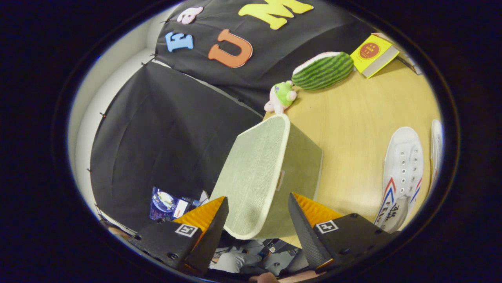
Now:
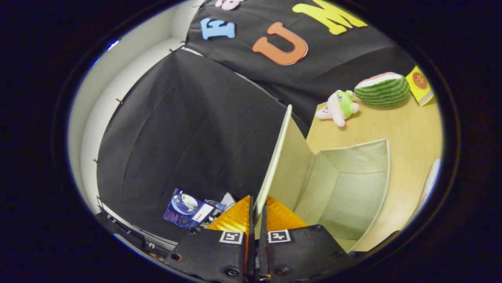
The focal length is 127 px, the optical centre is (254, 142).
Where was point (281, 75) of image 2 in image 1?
[235, 76]
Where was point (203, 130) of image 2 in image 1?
[173, 134]
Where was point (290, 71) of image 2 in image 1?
[241, 72]
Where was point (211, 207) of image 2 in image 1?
[187, 203]
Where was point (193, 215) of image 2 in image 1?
[173, 212]
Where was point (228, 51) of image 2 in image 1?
[189, 61]
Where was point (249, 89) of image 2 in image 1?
[209, 93]
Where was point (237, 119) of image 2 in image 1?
[201, 121]
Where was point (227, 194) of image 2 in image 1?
[203, 192]
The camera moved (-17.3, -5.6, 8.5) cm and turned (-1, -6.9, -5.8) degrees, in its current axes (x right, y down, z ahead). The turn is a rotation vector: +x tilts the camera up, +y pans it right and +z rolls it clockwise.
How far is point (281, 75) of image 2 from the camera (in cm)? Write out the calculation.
In image 1: (235, 76)
Lens distortion: too large to triangulate
Depth: about 71.8 cm
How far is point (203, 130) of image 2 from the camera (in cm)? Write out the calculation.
In image 1: (173, 134)
Lens distortion: too large to triangulate
Depth: about 87.7 cm
